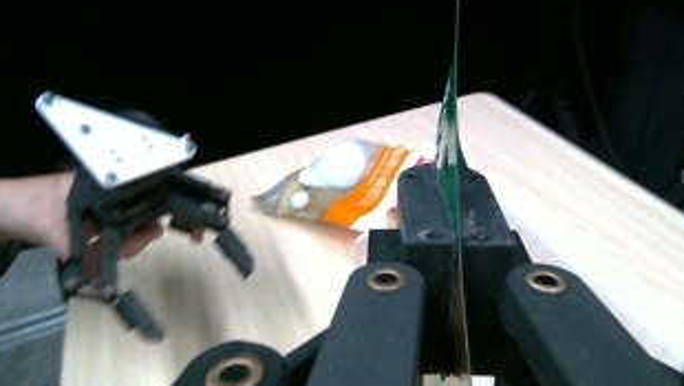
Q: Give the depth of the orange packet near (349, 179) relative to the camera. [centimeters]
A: About 54.6 cm
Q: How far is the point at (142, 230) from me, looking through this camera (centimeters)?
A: About 39.4 cm
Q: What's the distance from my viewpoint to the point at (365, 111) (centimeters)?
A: About 116.8 cm
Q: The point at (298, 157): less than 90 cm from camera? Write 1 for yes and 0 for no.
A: 1
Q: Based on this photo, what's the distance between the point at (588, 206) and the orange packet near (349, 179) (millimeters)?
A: About 270 mm
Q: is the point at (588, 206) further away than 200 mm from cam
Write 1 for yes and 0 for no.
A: 1
